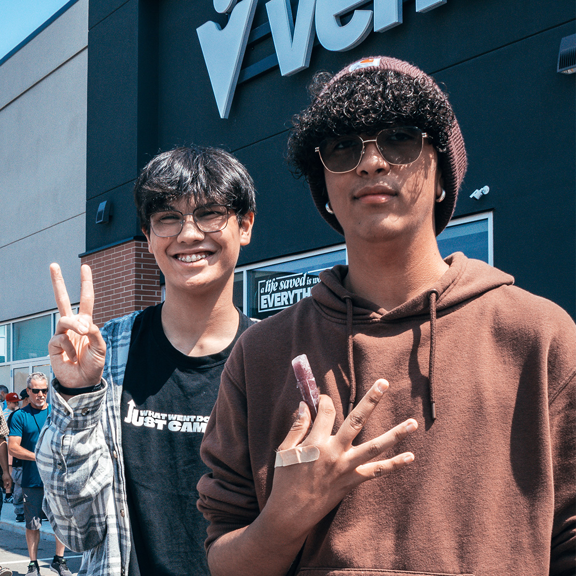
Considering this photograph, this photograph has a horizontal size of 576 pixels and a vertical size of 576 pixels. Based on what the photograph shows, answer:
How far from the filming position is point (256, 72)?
311 inches

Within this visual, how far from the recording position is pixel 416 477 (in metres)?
1.42

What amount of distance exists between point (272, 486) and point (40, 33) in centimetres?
1346

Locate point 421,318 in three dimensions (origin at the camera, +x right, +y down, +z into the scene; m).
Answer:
(0.31, 0.07, 1.55)

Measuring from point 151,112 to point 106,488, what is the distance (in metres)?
8.31

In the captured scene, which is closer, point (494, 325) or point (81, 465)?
point (494, 325)

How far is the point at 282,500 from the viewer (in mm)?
1383

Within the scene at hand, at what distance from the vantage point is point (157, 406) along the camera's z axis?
2.47 m

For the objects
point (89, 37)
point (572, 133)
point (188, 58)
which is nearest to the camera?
point (572, 133)

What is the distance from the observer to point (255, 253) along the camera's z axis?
815cm

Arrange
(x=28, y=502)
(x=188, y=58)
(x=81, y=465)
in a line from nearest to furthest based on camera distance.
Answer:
1. (x=81, y=465)
2. (x=28, y=502)
3. (x=188, y=58)

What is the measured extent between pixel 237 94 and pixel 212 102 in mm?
534

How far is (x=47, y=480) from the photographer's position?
2.22 m

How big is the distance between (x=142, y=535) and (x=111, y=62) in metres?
9.48

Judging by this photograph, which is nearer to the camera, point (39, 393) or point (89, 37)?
point (39, 393)

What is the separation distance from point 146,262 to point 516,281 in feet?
19.0

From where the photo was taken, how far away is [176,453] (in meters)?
2.41

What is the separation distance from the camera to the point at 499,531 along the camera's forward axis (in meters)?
1.37

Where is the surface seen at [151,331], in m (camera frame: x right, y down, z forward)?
(-0.56, 0.18, 2.70)

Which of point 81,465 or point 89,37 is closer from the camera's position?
point 81,465

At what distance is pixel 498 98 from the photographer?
551 centimetres

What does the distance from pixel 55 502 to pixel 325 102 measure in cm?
160

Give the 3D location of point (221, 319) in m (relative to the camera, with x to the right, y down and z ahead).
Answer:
(-0.27, 0.13, 2.68)
